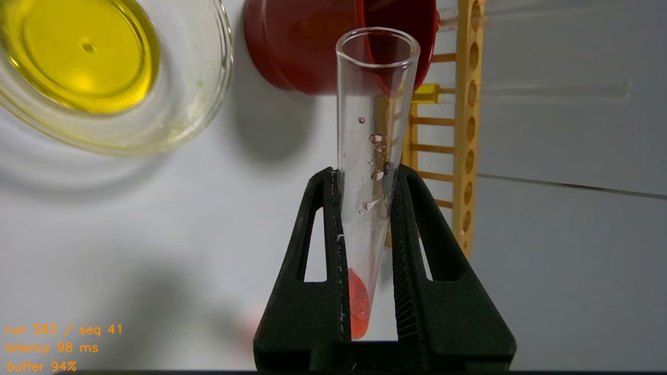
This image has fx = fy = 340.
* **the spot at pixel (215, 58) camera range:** 19.1 centimetres
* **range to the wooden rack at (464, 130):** 28.0 centimetres
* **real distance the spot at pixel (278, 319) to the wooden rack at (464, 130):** 24.5 centimetres
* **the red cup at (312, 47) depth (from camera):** 16.9 centimetres
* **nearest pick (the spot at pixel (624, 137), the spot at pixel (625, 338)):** the spot at pixel (624, 137)
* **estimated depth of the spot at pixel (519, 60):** 42.7 centimetres
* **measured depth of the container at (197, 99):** 18.6 centimetres
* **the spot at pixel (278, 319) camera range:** 8.3 centimetres
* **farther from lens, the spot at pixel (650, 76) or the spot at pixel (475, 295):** the spot at pixel (650, 76)
